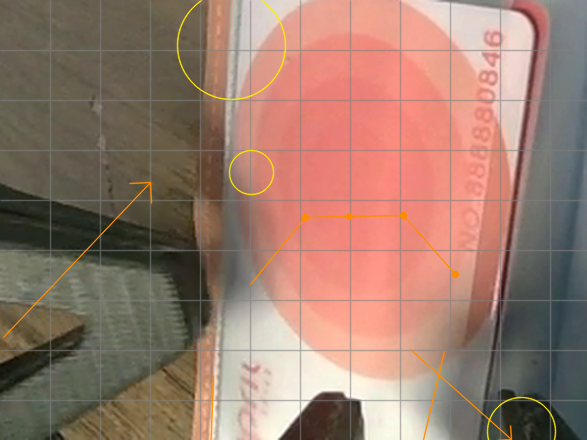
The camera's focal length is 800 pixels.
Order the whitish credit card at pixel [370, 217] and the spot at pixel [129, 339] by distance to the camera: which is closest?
The whitish credit card at pixel [370, 217] is the nearer one.
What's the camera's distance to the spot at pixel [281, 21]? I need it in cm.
Approximately 11.4 cm.
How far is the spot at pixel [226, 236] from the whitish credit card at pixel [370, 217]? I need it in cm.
Roughly 3.4 cm.
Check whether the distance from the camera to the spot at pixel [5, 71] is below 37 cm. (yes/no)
yes
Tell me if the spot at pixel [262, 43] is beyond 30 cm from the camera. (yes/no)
no
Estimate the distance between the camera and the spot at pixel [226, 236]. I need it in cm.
Depth: 13.2 cm.
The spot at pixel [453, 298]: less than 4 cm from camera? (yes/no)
no
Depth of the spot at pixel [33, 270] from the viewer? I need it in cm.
I'd say 12.2 cm.
